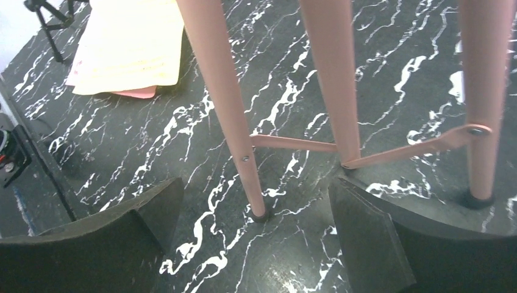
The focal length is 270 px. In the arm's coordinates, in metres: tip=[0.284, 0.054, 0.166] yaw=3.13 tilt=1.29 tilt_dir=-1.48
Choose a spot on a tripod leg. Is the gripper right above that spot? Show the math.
Tripod leg: at (223, 80)
Going straight down, the gripper lands at: (303, 219)
Error right in the picture ≈ 0.007 m (measured in the arm's xy plane; from this camera angle, the point appears left of the landing spot)
Error up in the picture ≈ 0.025 m
Picture right, in the arm's axes = (cos(yaw), sin(yaw)) = (cos(3.13), sin(3.13)) = (-1.000, 0.012)
Picture up, in the arm's axes = (-sin(yaw), cos(yaw)) = (-0.012, -1.000)
Move = error right × picture right + error up × picture up = 0.007 × (-1.000, 0.012) + 0.025 × (-0.012, -1.000) = (-0.007, -0.025) m
New position = tip + move = (0.284, 0.054) + (-0.007, -0.025) = (0.277, 0.029) m
Length of the move = √((-0.007)² + (-0.025)²) = 0.026 m
Lined up (within 0.02 m)? 0.026 ≥ 0.02, so no
